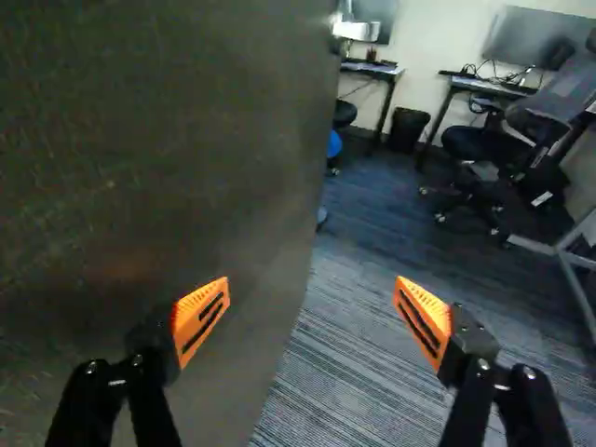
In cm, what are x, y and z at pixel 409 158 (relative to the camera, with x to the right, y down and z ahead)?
(112.9, -81.1, 242.2)

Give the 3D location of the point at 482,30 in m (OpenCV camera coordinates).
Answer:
(1.510, -1.730, 1.816)

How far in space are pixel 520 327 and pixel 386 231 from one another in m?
0.825

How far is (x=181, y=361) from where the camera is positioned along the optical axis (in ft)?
0.408

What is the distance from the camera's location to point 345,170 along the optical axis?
82.28 inches

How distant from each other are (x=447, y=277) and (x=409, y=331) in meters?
0.452

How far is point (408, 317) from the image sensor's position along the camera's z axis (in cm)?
16.1

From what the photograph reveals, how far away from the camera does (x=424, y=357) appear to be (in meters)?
0.936

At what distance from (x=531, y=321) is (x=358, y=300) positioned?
0.877 meters

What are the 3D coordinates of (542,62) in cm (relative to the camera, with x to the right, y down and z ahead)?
(193.1, -138.8, 170.8)

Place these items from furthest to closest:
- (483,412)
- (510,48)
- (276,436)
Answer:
(510,48) → (276,436) → (483,412)

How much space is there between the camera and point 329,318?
3.378ft

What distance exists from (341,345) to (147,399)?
0.979 meters

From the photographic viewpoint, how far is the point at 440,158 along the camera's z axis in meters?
2.511

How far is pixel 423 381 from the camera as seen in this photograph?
86.8 cm

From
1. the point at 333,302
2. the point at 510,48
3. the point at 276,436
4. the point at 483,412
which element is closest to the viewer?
the point at 483,412

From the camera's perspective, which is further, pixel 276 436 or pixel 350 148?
pixel 350 148

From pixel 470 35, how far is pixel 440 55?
0.814 ft

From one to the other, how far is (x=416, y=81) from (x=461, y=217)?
1.530 m

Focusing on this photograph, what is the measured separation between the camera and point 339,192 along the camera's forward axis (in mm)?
1813

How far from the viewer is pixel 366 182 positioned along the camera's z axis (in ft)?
6.461

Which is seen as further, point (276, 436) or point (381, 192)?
point (381, 192)
